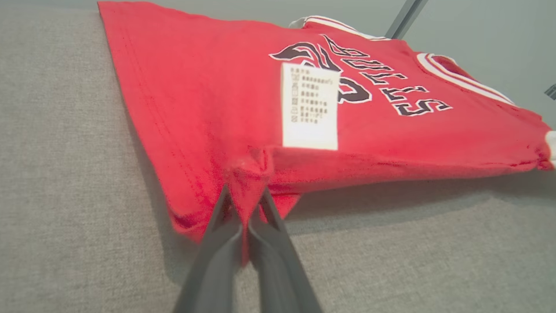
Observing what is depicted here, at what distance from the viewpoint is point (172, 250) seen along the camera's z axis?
134 millimetres

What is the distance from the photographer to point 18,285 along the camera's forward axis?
10.4 cm

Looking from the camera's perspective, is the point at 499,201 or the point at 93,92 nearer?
the point at 93,92

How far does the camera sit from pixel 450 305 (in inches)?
6.74

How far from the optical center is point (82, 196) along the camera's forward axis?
134 millimetres

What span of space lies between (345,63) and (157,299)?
27.1cm

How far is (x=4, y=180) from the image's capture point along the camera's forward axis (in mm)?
125

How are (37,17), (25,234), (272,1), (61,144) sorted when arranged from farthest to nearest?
(272,1), (37,17), (61,144), (25,234)

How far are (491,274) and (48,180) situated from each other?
270 millimetres

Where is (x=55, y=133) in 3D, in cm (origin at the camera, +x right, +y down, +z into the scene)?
(-12.8, -1.3, 15.0)

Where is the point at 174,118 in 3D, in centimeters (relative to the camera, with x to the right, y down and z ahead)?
(-6.5, -2.3, 17.2)

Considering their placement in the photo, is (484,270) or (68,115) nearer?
(68,115)

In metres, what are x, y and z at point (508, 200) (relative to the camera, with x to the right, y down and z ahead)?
(0.194, 0.037, 0.257)

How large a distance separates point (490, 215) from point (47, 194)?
29.8cm

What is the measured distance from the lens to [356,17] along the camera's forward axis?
2.247ft

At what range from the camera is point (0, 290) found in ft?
0.329

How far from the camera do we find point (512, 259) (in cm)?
21.4

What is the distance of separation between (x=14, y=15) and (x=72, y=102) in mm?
130

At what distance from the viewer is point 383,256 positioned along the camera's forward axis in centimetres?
17.5

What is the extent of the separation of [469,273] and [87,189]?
0.231 m

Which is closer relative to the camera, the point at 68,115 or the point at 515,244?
the point at 68,115

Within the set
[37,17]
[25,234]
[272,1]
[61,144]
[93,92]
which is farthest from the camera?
[272,1]

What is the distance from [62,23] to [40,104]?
0.109m
